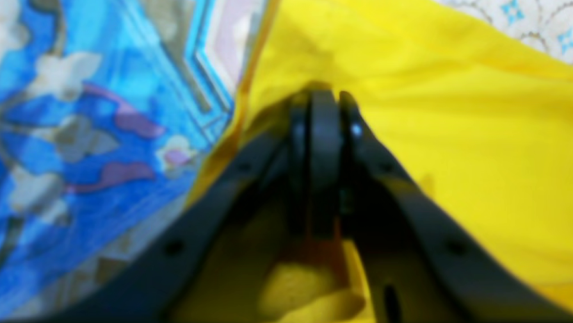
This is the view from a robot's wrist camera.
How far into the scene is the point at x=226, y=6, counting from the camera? 101 mm.
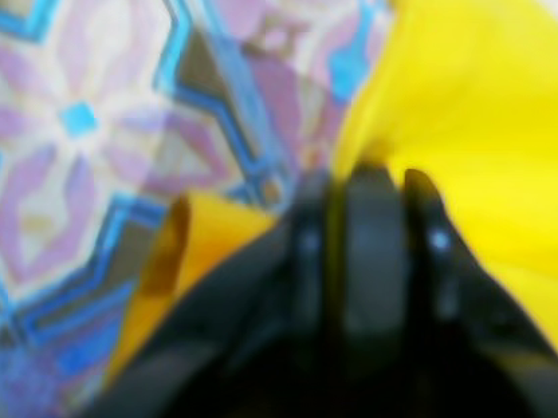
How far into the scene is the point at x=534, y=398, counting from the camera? 72 mm.
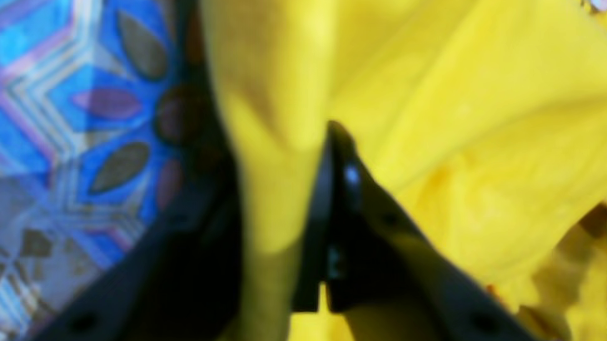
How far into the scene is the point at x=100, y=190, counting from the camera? 121 mm.
